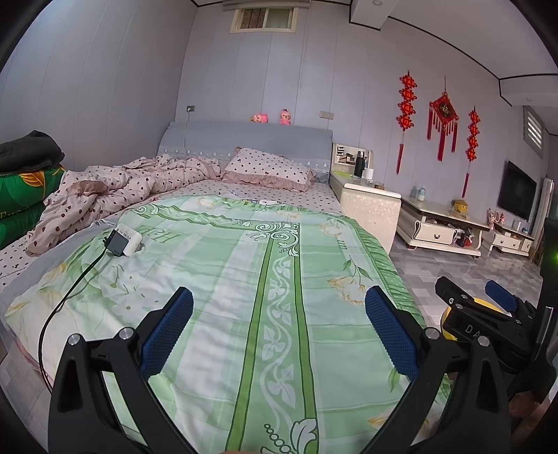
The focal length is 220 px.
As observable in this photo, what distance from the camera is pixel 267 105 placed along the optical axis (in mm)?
2238

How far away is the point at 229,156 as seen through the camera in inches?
81.54

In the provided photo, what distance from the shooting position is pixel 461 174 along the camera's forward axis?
2.169 meters

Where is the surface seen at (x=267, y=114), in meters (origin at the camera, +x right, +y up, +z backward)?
(-0.145, 1.319, -2.276)

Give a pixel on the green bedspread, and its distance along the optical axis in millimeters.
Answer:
[222,279], 473 millimeters

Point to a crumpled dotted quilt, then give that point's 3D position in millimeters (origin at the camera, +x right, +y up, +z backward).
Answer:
(114, 185), at (-965, 241, -964)

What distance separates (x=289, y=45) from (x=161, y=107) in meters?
1.717

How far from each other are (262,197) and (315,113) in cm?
144.6

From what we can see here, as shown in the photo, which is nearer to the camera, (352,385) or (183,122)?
(352,385)

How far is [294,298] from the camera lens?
44.2 cm

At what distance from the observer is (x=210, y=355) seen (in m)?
0.263

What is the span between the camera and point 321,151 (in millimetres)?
2083

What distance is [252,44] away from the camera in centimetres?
194.0

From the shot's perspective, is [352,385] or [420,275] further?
[420,275]

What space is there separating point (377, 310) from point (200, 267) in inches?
18.74

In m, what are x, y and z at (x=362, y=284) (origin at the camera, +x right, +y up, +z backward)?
(0.198, -0.137, -0.476)

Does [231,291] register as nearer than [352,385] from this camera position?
No

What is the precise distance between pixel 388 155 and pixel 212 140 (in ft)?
6.762

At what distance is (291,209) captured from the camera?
111.5 centimetres

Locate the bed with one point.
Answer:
(267, 201)
